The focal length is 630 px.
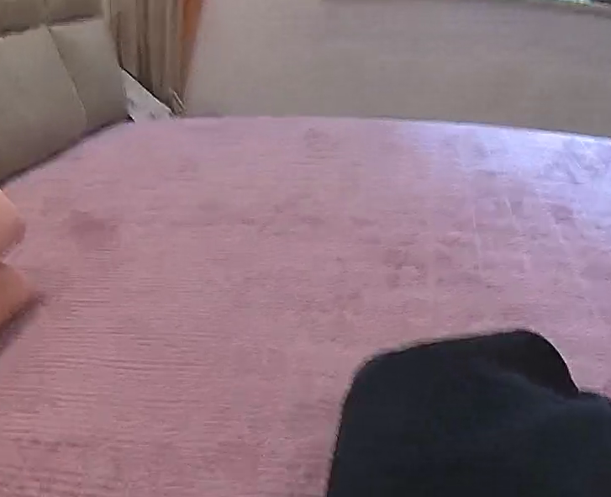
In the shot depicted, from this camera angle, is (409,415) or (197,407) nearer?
(409,415)

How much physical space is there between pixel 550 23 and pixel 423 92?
0.537m

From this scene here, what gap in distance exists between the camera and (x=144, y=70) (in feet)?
7.601

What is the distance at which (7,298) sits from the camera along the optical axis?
0.728 metres

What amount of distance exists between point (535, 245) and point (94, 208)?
749 mm

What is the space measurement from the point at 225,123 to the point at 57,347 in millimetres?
1183

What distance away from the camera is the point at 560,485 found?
0.334 m

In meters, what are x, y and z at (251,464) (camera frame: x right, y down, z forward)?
(-0.044, 0.164, 0.463)

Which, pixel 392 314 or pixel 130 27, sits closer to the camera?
pixel 392 314

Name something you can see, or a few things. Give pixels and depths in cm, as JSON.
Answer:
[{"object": "bed", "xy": [477, 229], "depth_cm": 92.7}]

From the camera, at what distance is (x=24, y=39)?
1462 millimetres

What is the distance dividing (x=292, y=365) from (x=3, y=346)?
342mm

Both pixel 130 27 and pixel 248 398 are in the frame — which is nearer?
pixel 248 398

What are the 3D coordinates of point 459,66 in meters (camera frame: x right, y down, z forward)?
(0.534, -0.679, 2.191)

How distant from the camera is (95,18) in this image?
177.5 centimetres

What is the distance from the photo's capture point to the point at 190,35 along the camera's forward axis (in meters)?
2.320

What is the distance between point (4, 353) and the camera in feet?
2.114

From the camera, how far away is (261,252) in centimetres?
85.9
